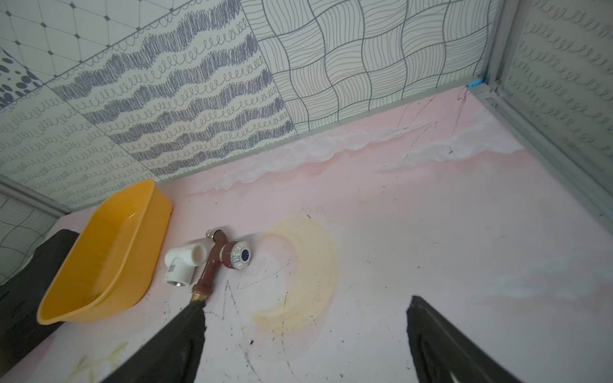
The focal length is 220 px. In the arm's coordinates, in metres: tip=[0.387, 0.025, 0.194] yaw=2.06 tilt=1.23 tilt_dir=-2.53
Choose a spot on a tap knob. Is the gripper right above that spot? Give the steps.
Tap knob: at (239, 254)
Spot straight below the gripper: (361, 360)
Gap right in the image ≈ -0.149 m
Gap up in the image ≈ 0.114 m
Image right, in the arm's axes = (cos(yaw), sin(yaw)) = (cos(2.06), sin(2.06)) = (-0.470, 0.883)
Image up, in the arm's axes = (-sin(yaw), cos(yaw)) = (-0.883, -0.470)
Move = gap right · image right + gap up · image up = -0.149 · (-0.470, 0.883) + 0.114 · (-0.883, -0.470) = (-0.031, -0.185) m
New position = tip + move = (0.387, 0.025) + (-0.031, -0.185) = (0.356, -0.160) m
Distance to move = √((-0.031)² + (-0.185)²) = 0.188 m
Lined up (within 0.02 m)? 0.188 ≥ 0.02, so no
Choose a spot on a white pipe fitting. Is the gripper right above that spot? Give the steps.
White pipe fitting: at (182, 262)
Spot straight below the gripper: (361, 360)
Gap right in the image ≈ -0.251 m
Gap up in the image ≈ 0.118 m
Image right, in the arm's axes = (cos(yaw), sin(yaw)) = (cos(2.06), sin(2.06)) = (-0.470, 0.883)
Image up, in the arm's axes = (-sin(yaw), cos(yaw)) = (-0.883, -0.470)
Move = gap right · image right + gap up · image up = -0.251 · (-0.470, 0.883) + 0.118 · (-0.883, -0.470) = (0.014, -0.277) m
New position = tip + move = (0.387, 0.025) + (0.014, -0.277) = (0.401, -0.252) m
Distance to move = √(0.014² + (-0.277)²) = 0.277 m
Lined up (within 0.02 m)? 0.277 ≥ 0.02, so no
